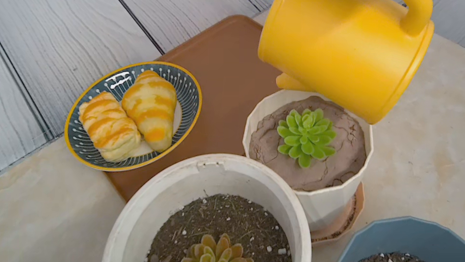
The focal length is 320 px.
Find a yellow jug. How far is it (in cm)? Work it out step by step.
Position in the image: (342, 57)
Edge pixels: (274, 1), (419, 66)
Size in pixels = sqrt((419 - 274)**2 + (66 - 1)**2) = 159 px
True size ~ 11.6 cm
Distance from the camera = focal length * true size / size in pixels = 320 * 11.6 / 159 = 23.3 cm
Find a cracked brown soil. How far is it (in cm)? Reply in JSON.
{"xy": [338, 162], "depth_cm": 33.4}
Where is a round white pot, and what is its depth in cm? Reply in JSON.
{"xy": [122, 233], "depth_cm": 27.3}
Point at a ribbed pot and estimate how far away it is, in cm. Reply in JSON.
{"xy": [322, 213], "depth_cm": 32.9}
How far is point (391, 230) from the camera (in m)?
0.288
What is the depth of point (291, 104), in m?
0.382
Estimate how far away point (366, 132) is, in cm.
34.1
